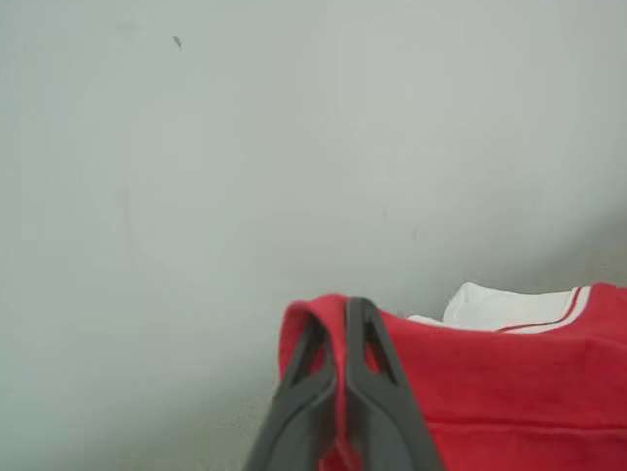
<question>Who is nearer to the camera, the point at <321, 188> or the point at <133, 129>?</question>
<answer>The point at <133, 129></answer>
<question>Determine whether the point at <412, 100> is located at a distance greater than 200 mm from the camera. Answer yes or no.</question>
<answer>Yes</answer>
<question>Please give distance of the point at <412, 100> from the point at <255, 379>.</question>
<answer>308 mm</answer>
<question>Let me know the depth of the point at <405, 232>.</question>
<answer>483 mm</answer>
<question>farther from camera: the point at <221, 397> or the point at <100, 46>?</question>
<answer>The point at <221, 397></answer>
<question>Depth of the point at <255, 379> from the viewer?</question>
<answer>477 mm</answer>
